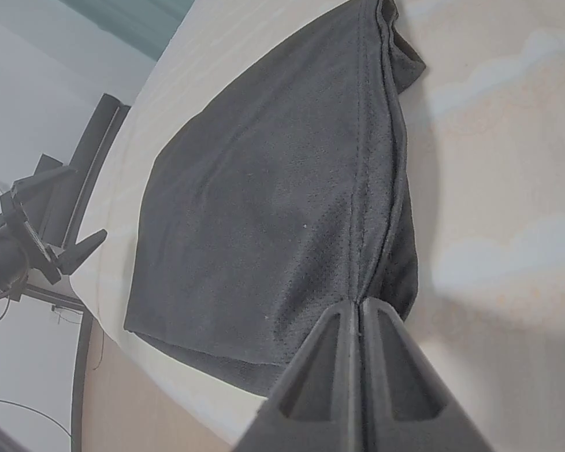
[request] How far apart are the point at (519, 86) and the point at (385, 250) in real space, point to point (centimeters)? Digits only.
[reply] 8.7
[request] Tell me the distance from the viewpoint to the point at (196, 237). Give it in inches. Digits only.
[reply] 8.4
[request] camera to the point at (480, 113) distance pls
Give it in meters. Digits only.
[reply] 0.099
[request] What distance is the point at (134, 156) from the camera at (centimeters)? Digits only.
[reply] 59.7
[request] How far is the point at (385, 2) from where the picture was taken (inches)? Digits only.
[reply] 5.4
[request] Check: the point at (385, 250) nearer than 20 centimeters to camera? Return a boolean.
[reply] true
